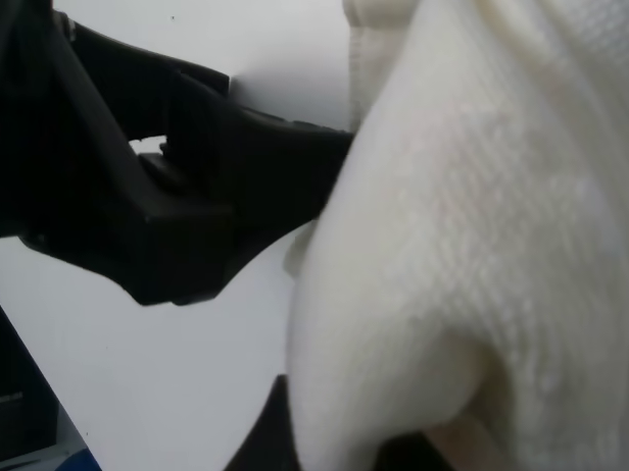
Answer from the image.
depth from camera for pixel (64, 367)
Roughly 401 mm.
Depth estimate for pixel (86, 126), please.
Roughly 131 mm.
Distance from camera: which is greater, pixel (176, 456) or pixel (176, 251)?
Pixel (176, 456).
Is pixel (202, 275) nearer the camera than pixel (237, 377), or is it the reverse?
Pixel (202, 275).
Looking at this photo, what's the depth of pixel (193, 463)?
Roughly 300 mm.
